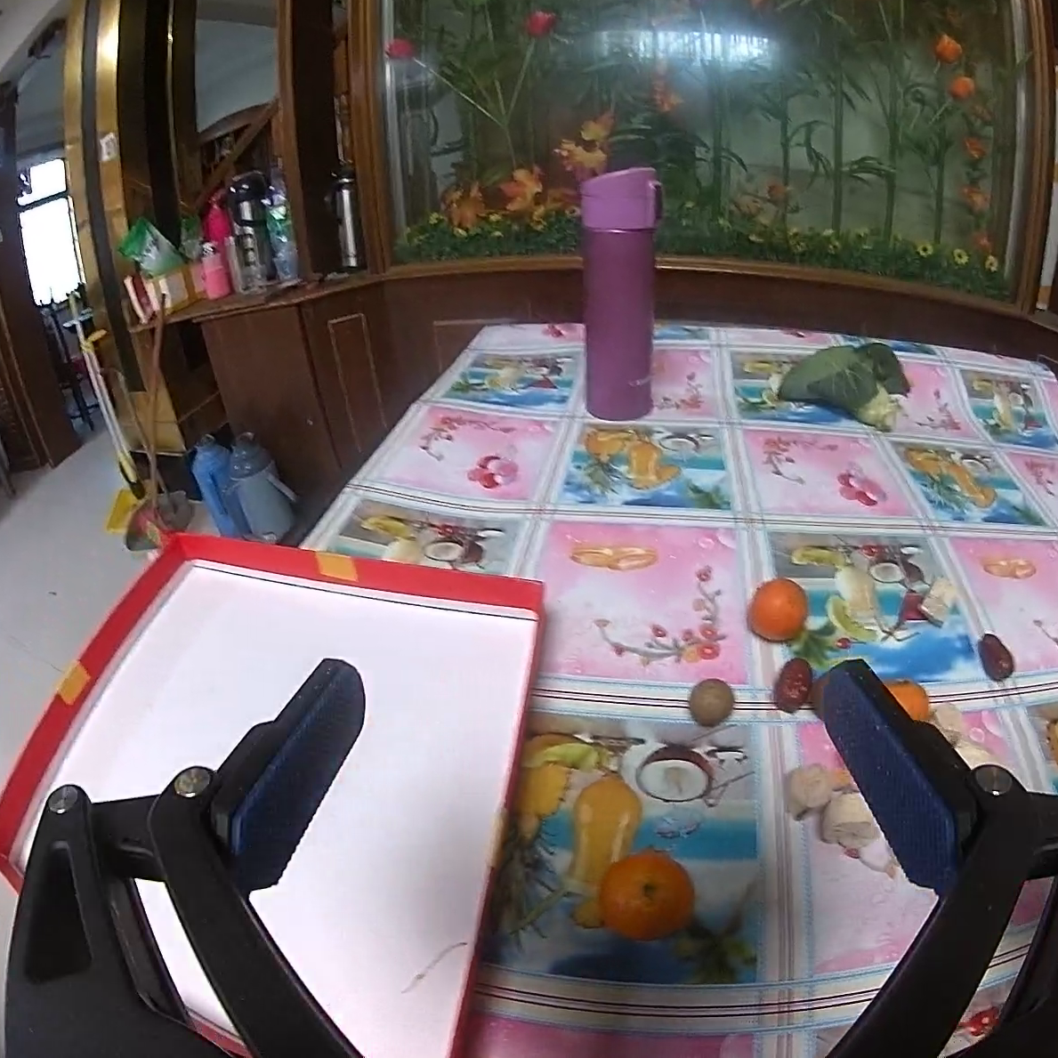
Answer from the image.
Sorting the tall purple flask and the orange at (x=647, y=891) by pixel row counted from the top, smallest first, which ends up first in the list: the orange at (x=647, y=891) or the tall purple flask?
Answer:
the tall purple flask
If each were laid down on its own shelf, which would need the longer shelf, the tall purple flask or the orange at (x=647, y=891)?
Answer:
the tall purple flask
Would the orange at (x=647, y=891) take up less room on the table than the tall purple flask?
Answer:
yes
